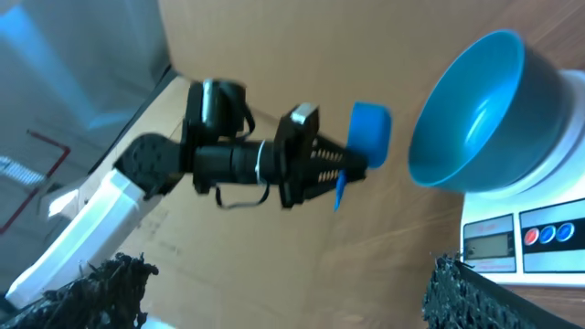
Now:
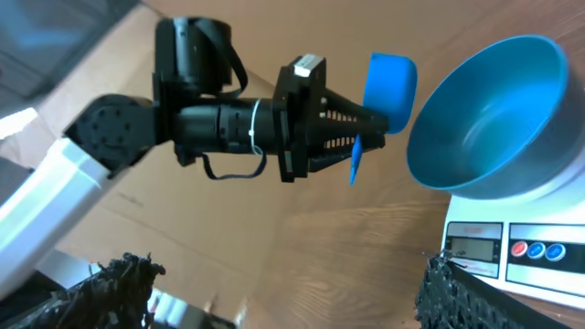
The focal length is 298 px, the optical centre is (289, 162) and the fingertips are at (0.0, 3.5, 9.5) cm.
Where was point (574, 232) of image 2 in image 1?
[579, 207]
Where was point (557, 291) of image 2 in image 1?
[576, 272]
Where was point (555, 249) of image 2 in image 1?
[564, 229]
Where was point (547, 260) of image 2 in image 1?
[559, 242]
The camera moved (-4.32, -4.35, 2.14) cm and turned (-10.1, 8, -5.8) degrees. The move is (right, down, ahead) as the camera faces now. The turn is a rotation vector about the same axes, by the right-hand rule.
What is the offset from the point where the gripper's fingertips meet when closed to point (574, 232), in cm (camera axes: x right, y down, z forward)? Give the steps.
Match in image 1: (579, 207)
Lens distortion: small
Without the rotation = (579, 207) rotated by (10.1, -8, 5.8) degrees = (501, 176)
Disparity in x = 501 − 574 = -73 px
Pixels from centre = 501 − 289 = 212 px
Depth = (focal length × move right − pixels from centre × move ahead) / disparity = (298 × (-4.32) − 212 × 2.14) / (-73) = (-1287.36 − 453.68) / (-73) = -1741.04 / (-73) = 23.8 cm
Right of the camera ≈ 23.0 cm
Down from the camera ≈ 5.6 cm
From the fingertips = (right, down, depth) − fingertips = (23.0, 5.6, 23.8) − (0.0, 3.5, 9.5) = (23.0, 2.1, 14.3) cm
Between the fingers? no
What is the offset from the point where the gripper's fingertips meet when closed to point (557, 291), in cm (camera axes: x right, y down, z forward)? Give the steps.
Match in image 1: (576, 272)
Lens distortion: small
Without the rotation = (576, 272) rotated by (10.1, -8, 5.8) degrees = (486, 229)
Disparity in x = 486 − 557 = -71 px
Pixels from centre = 486 − 289 = 197 px
Depth = (focal length × move right − pixels from centre × move ahead) / disparity = (298 × (-4.32) − 197 × 2.14) / (-71) = (-1287.36 − 421.58) / (-71) = -1708.94 / (-71) = 24.1 cm
Right of the camera ≈ 21.9 cm
Down from the camera ≈ 10.5 cm
From the fingertips = (right, down, depth) − fingertips = (21.9, 10.5, 24.1) − (0.0, 3.5, 9.5) = (21.9, 7.0, 14.6) cm
Between the fingers? no
